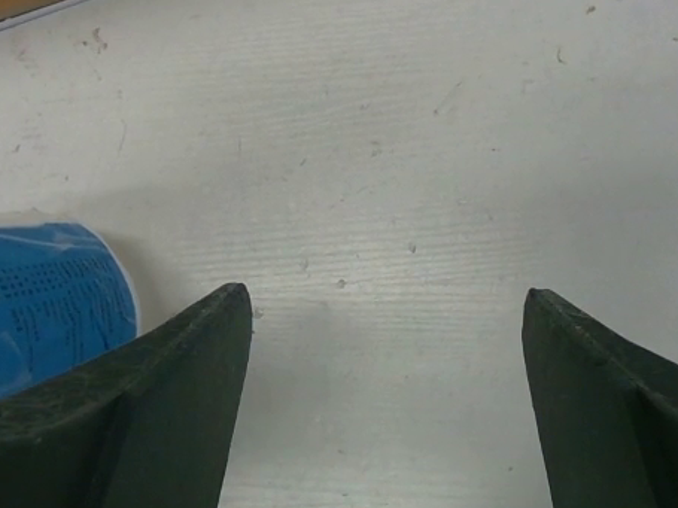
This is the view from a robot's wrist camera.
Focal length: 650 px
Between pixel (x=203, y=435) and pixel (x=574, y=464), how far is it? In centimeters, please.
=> About 6.4 cm
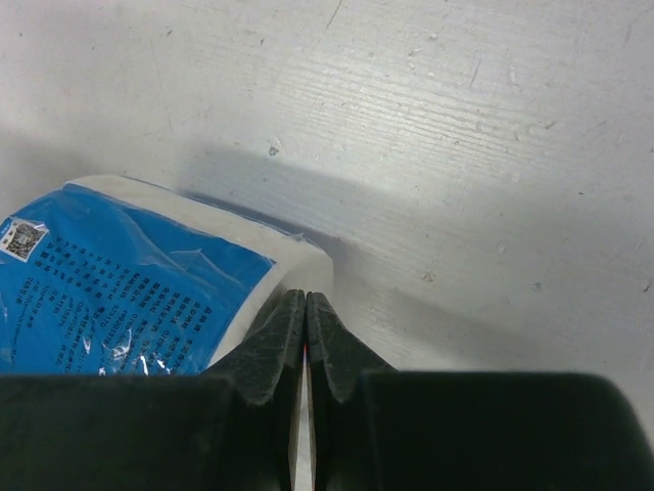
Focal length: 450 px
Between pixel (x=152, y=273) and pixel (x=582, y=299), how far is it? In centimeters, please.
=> About 16.2 cm
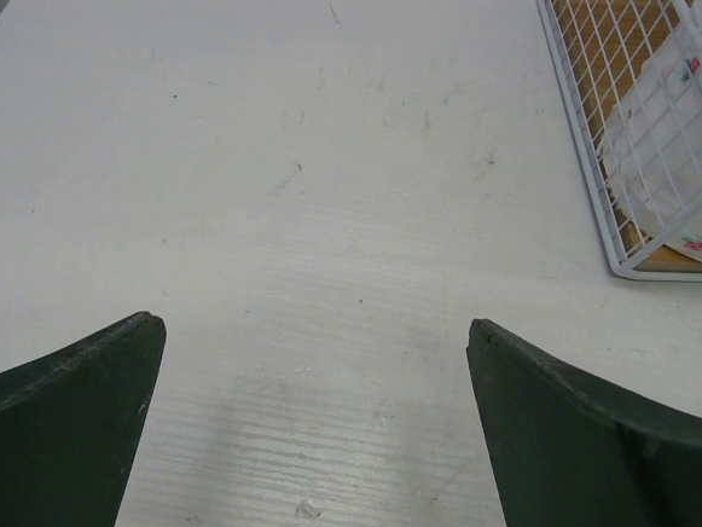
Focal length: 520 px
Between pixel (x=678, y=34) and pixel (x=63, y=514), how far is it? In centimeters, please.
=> About 24.9 cm
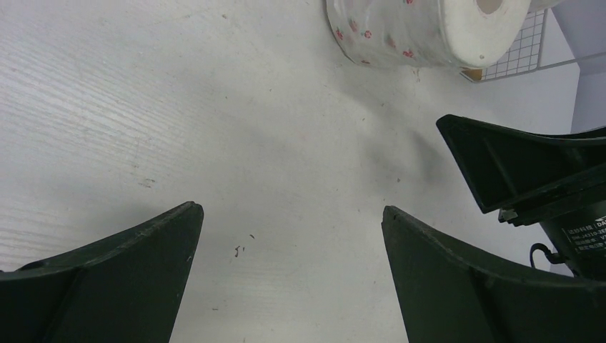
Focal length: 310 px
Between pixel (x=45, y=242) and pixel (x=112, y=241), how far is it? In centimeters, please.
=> About 11.5 cm
